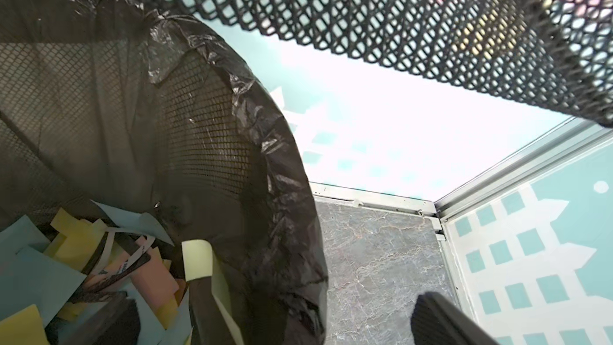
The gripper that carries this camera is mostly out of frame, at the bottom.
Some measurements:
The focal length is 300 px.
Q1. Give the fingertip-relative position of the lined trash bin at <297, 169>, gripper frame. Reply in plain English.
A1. About 0.8 cm right, 2.7 cm up and 4.4 cm forward.

